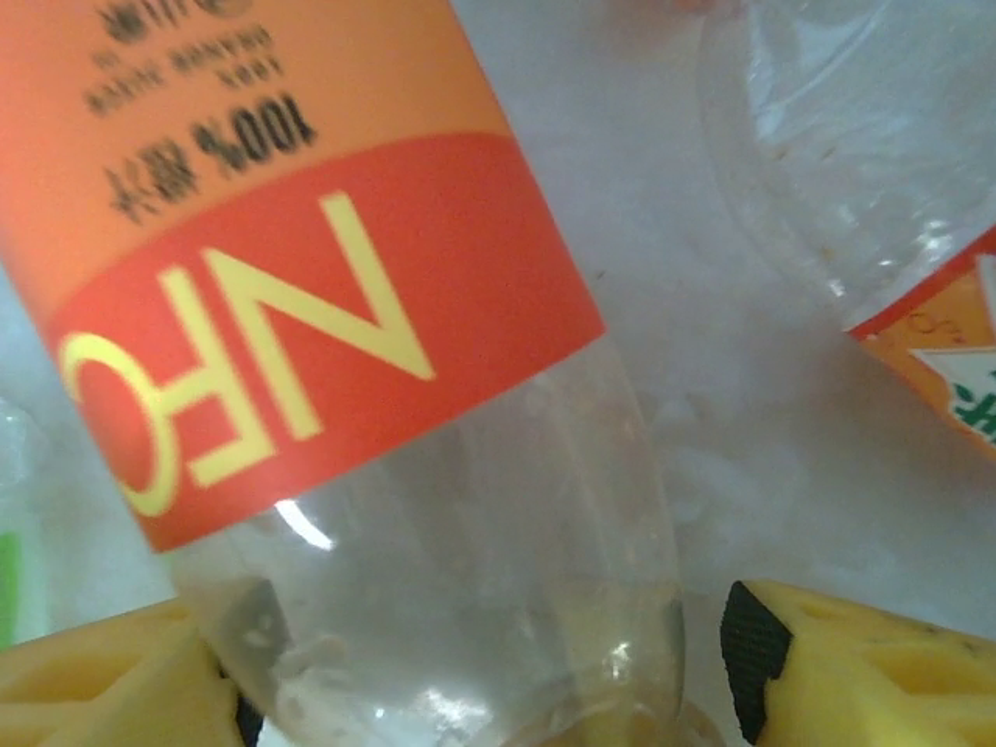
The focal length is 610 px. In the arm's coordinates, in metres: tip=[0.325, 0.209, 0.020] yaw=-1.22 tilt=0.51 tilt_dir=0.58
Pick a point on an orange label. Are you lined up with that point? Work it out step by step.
Orange label: at (285, 252)
Spot straight below the gripper: (502, 611)
Gap right in the picture ≈ -0.011 m
Gap up in the picture ≈ 0.043 m
Picture right, in the arm's axes = (cos(yaw), sin(yaw)) = (cos(-1.22), sin(-1.22)) = (0.344, -0.939)
Picture up, in the arm's axes = (-sin(yaw), cos(yaw)) = (0.939, 0.344)
Move = gap right * picture right + gap up * picture up = -0.011 * (0.344, -0.939) + 0.043 * (0.939, 0.344) = (0.037, 0.025) m
Target = tip + move = (0.325, 0.209) + (0.037, 0.025) = (0.362, 0.234) m
Distance to move = sqrt(0.037^2 + 0.025^2) = 0.045 m
Lined up (within 0.02 m)? 0.045 >= 0.02, so no
